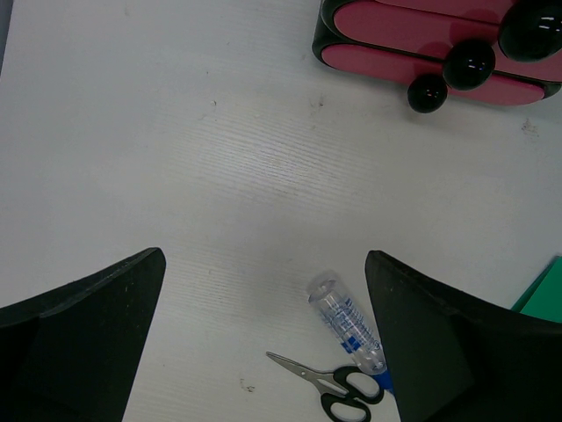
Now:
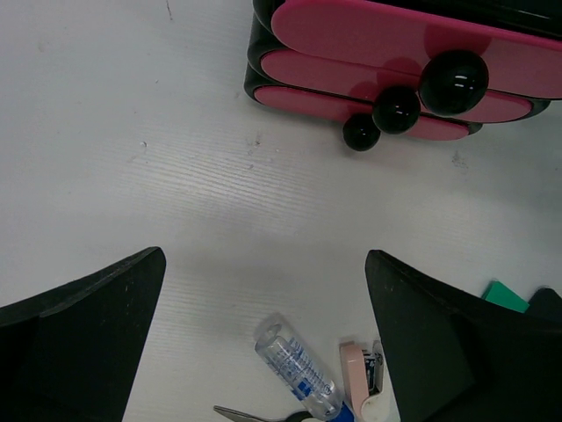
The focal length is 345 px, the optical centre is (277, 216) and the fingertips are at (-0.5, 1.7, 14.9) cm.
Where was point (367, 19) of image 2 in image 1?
out of view
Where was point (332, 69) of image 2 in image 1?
[405, 22]
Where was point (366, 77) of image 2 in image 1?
[439, 32]
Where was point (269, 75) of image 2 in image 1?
[340, 31]
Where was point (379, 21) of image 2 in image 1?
out of view
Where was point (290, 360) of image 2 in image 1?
[341, 314]
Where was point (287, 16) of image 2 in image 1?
out of view
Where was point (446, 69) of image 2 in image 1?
[530, 11]
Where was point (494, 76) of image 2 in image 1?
out of view
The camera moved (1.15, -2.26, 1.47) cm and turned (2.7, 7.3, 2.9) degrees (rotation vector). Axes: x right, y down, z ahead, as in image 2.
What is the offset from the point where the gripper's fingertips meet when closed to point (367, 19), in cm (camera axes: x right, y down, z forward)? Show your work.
Same point in image 1: out of view, so can't triangulate
Estimated depth ≈ 14.6 cm
Right of the camera = (x - centre x) × depth / focal length = (367 - 277) × 14.6 / 345 = 3.8 cm
Down from the camera = (y - centre y) × depth / focal length = (19 - 216) × 14.6 / 345 = -8.3 cm
From the fingertips = (right, down, depth) - fingertips = (3.8, -8.3, 14.6) - (-0.5, 1.7, 14.9) = (4.3, -10.0, -0.3) cm
If I closed now, would that point be between the fingertips? no
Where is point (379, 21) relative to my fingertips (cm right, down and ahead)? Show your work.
Same point in image 1: out of view, so can't triangulate
Estimated depth ≈ 14.5 cm
Right of the camera ≈ 4.4 cm
Down from the camera ≈ -8.3 cm
From the fingertips = (right, down, depth) - fingertips = (4.4, -8.3, 14.5) - (-0.5, 1.7, 14.9) = (4.9, -10.0, -0.4) cm
If I closed now, would that point be between the fingertips? no
